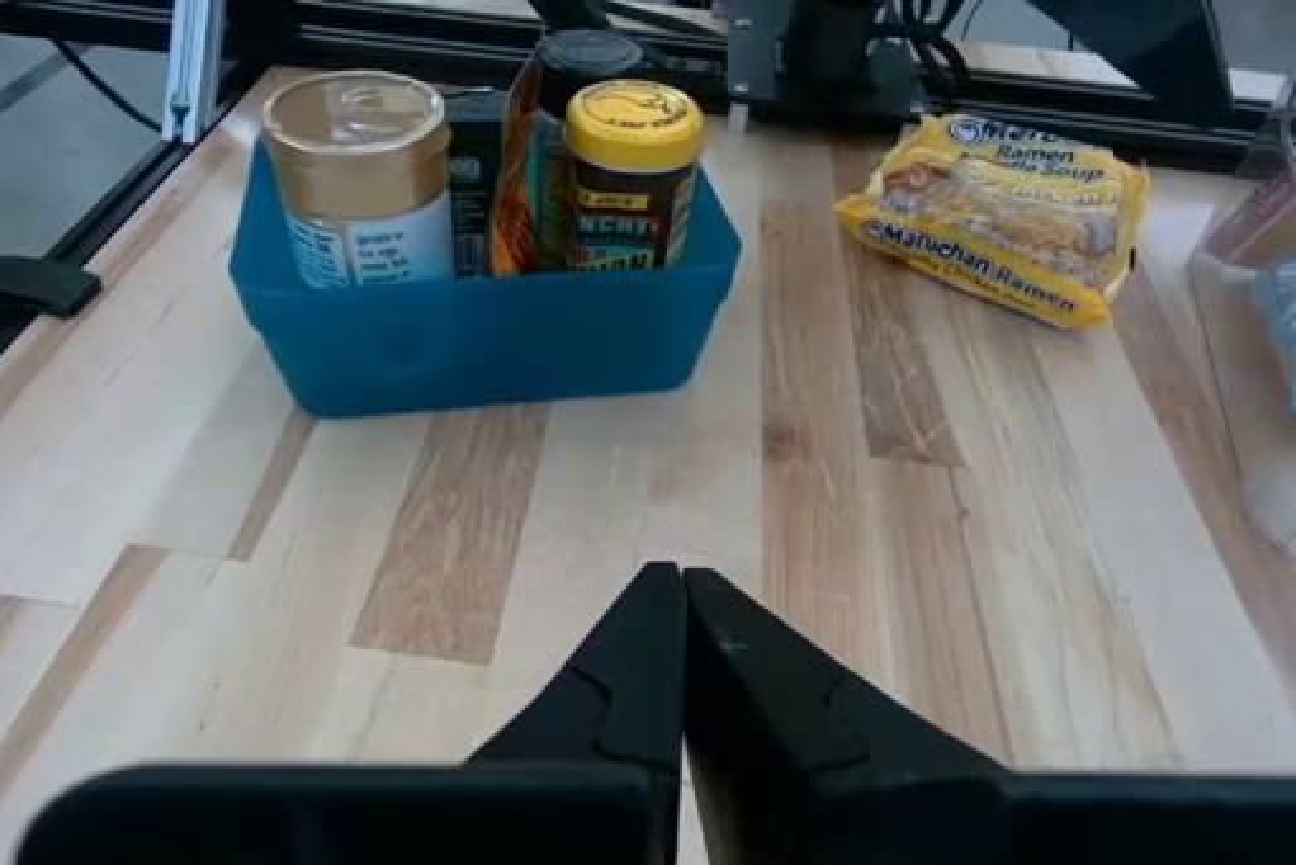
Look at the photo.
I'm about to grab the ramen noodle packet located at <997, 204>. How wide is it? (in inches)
It measures about 5 in.

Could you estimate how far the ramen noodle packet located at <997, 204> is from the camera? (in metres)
The ramen noodle packet located at <997, 204> sits about 0.39 m away.

